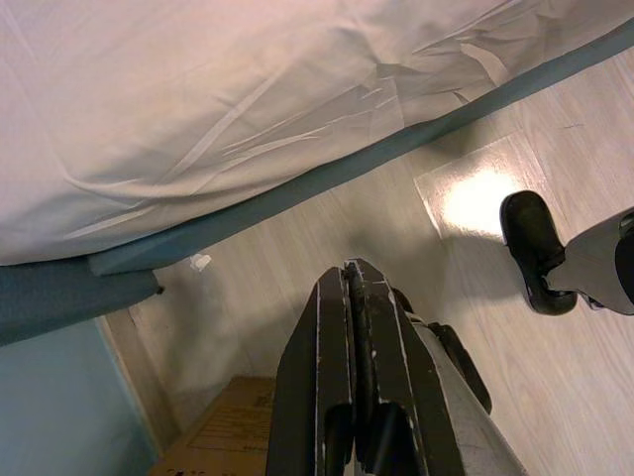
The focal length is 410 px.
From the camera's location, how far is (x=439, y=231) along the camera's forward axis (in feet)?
2.143

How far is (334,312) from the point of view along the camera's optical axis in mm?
81

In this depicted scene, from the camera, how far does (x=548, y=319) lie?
2.090ft

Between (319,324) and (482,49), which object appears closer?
(319,324)

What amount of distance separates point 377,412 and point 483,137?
0.647 m

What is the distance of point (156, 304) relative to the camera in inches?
29.36

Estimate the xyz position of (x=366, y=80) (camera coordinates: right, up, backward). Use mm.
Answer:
(34, 116, -302)

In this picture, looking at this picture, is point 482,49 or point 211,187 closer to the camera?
point 482,49

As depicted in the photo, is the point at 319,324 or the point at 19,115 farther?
the point at 19,115

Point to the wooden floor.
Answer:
(516,328)

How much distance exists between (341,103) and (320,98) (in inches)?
0.91

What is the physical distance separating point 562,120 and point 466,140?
14.6 cm

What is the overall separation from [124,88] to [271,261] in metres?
0.433

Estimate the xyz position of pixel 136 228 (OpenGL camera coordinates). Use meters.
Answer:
(-0.193, 0.008, -0.423)

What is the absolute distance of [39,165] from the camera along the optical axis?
31.7 cm

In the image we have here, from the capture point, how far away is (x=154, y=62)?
0.291 m

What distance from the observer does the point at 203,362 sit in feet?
2.453

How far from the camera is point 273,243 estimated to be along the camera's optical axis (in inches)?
27.28
